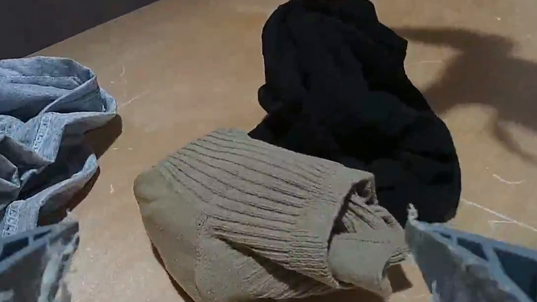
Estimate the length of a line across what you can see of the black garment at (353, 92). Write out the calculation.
Real size ≈ 11.2 cm
Opposite edges: (262, 40), (456, 152)
Apparent size = sqrt((456 - 262)^2 + (152 - 40)^2) = 224 px
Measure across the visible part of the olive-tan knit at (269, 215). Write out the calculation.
Real size ≈ 6.2 cm
Opposite edges: (257, 140), (283, 301)
Apparent size = sqrt((283 - 257)^2 + (301 - 140)^2) = 163 px
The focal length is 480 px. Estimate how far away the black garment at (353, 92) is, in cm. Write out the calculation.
Depth = focal length * real size / apparent size = 480 * 11.2 / 224 = 24.0 cm
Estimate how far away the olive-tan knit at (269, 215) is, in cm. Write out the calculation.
Depth = focal length * real size / apparent size = 480 * 6.2 / 163 = 18.3 cm
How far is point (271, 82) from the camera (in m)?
0.246
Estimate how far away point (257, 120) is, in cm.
30.4
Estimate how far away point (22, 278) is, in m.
0.085
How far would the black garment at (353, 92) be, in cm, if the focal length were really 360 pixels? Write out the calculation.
Depth = focal length * real size / apparent size = 360 * 11.2 / 224 = 18.0 cm
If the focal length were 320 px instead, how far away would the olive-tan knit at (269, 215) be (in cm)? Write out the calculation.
Depth = focal length * real size / apparent size = 320 * 6.2 / 163 = 12.2 cm
